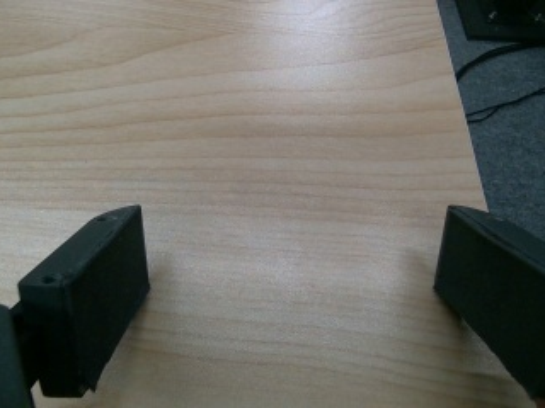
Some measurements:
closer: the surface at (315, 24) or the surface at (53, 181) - the surface at (53, 181)
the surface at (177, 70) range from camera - 6 in
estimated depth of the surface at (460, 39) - 45 in
